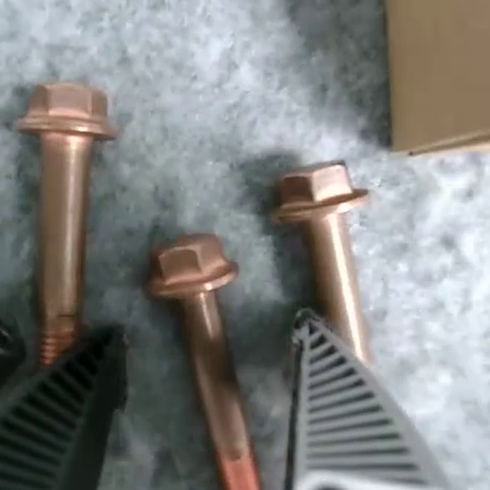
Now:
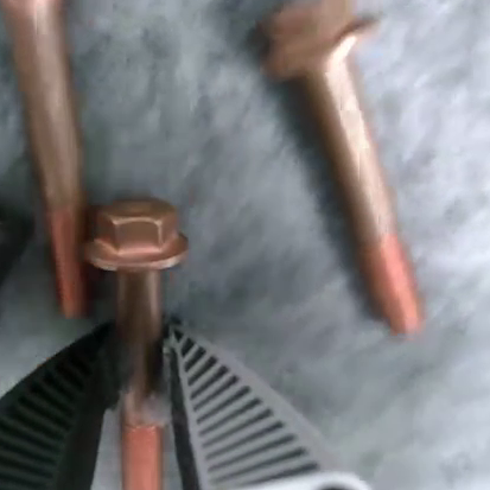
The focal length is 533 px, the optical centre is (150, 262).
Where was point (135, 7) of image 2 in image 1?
[150, 167]
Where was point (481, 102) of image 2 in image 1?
[420, 273]
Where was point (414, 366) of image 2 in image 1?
out of view
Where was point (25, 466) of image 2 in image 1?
on the gripper
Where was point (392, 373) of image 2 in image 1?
out of view
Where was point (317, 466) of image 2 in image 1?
on the gripper
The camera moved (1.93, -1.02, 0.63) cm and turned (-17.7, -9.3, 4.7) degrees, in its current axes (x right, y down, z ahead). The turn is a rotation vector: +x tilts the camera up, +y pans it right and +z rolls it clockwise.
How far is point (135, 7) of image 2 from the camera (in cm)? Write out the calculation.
Match in image 1: (150, 167)
Lens distortion: small
Corrected for the turn = (150, 167) rotated by (17.7, 9.3, -4.7) degrees = (227, -25)
Disparity in x = 227 − 135 = 92 px
Pixels from centre = 227 − 150 = 77 px
Depth = (focal length × move right − pixels from centre × move ahead) / disparity = (533 × 1.93 − 77 × 0.63) / 92 = (1028.69 − 48.51) / 92 = 980.18 / 92 = 10.7 cm
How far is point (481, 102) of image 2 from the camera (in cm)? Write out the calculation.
Match in image 1: (420, 273)
Lens distortion: small
Corrected for the turn = (420, 273) rotated by (17.7, 9.3, -4.7) degrees = (551, 65)
Disparity in x = 551 − 481 = 70 px
Pixels from centre = 551 − 150 = 401 px
Depth = (focal length × move right − pixels from centre × move ahead) / disparity = (533 × 1.93 − 401 × 0.63) / 70 = (1028.69 − 252.63) / 70 = 776.06 / 70 = 11.1 cm
